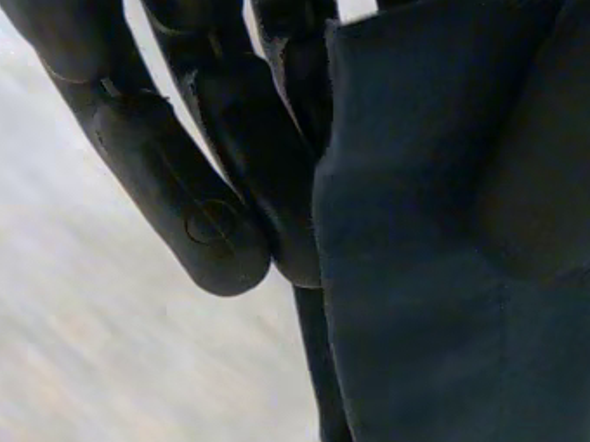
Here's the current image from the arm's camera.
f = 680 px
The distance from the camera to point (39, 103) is 590 mm.
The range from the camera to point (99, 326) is 580 mm.
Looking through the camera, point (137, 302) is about 588 mm away.
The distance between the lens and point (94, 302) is 581 mm.
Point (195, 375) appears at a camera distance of 591 mm.
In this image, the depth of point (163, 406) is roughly 583 mm.
